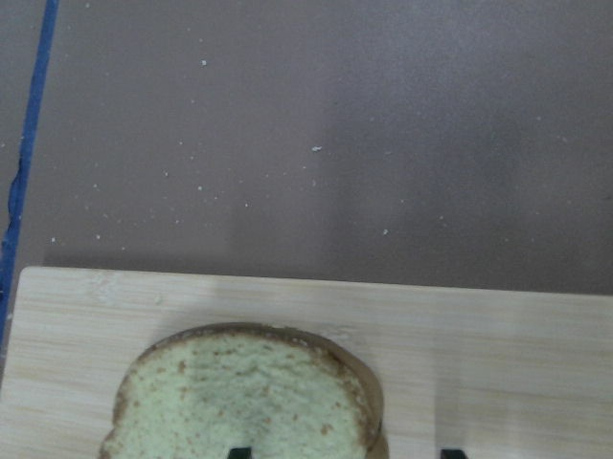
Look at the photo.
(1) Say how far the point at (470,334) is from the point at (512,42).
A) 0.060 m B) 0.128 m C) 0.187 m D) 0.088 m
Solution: B)
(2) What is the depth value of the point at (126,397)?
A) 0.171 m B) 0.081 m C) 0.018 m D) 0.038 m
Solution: A)
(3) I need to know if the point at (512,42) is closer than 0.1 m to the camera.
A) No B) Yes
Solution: A)
